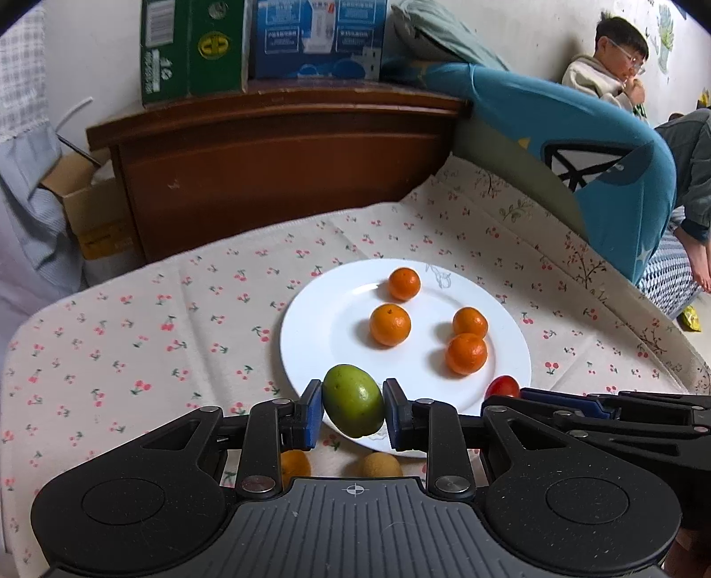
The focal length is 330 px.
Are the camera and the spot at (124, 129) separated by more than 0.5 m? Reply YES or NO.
NO.

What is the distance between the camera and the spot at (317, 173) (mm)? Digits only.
397

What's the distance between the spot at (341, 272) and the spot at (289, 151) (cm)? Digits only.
17

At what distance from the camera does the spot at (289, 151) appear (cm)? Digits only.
36

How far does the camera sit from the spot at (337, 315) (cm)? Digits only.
28

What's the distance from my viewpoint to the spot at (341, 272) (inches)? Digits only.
12

